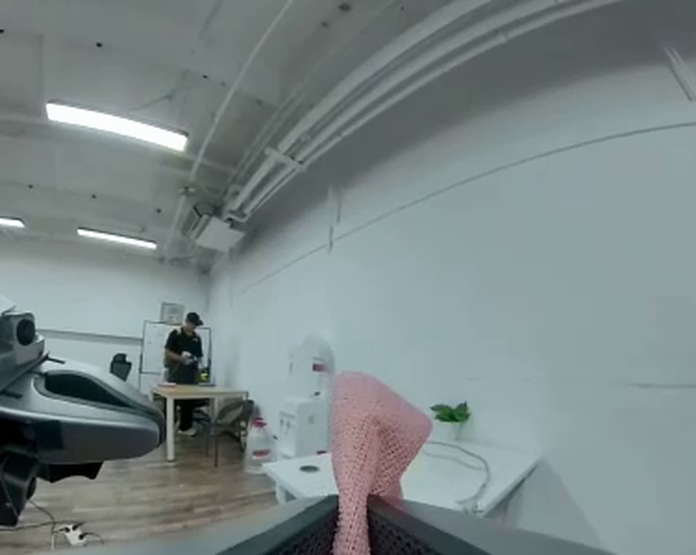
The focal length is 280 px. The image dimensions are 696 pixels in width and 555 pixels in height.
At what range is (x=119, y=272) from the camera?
475.1 centimetres

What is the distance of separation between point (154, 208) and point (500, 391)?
518.2cm

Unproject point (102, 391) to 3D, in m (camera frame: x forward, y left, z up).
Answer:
(0.149, 0.173, -0.067)

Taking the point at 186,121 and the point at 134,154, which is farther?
the point at 134,154

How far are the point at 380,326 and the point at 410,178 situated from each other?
41.31 inches

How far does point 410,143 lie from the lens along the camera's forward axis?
2.078 m

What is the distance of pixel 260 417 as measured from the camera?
288.3cm

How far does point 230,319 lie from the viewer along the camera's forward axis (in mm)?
4293

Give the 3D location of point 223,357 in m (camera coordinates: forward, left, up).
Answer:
(4.267, 2.069, -1.236)

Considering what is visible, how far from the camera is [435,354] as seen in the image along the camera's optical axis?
1.425 meters

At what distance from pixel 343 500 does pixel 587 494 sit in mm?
1314

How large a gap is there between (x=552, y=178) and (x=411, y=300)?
3.278 ft

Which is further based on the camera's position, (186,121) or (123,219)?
(123,219)

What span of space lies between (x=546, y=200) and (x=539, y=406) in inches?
37.66

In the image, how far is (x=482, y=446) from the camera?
1021mm

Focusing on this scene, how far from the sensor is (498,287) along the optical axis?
1271mm

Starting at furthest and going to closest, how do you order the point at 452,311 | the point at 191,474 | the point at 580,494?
1. the point at 191,474
2. the point at 452,311
3. the point at 580,494

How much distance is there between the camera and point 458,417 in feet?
3.705

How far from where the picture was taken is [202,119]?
2751 millimetres

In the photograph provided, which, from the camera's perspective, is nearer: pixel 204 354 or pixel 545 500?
pixel 545 500

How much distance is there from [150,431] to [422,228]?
5.808ft

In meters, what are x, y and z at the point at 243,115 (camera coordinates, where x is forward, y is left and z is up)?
(2.811, 1.065, 1.717)

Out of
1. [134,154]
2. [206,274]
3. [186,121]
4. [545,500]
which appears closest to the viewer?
[545,500]
